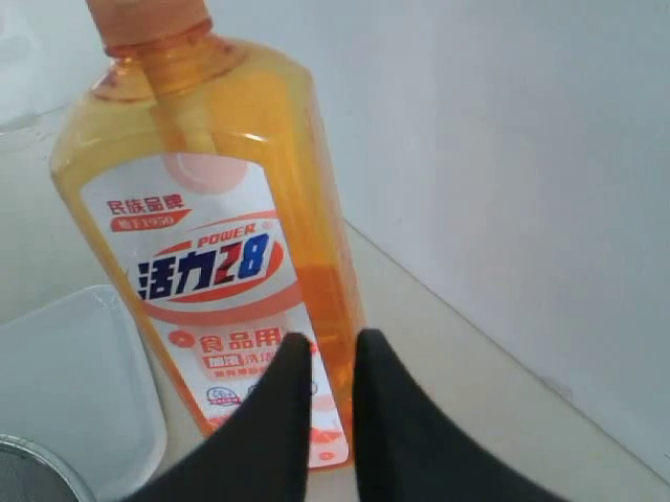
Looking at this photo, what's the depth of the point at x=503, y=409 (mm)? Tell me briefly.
Somewhere near 276 mm.
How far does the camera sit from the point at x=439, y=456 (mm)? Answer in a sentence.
The depth is 69 mm.
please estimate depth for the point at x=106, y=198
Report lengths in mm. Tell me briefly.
163 mm.
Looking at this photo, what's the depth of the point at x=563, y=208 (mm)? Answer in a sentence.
It's 218 mm away.
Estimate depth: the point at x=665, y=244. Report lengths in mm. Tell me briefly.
Looks like 183 mm.
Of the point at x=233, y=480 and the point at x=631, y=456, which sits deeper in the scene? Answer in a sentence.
The point at x=631, y=456 is the farther one.
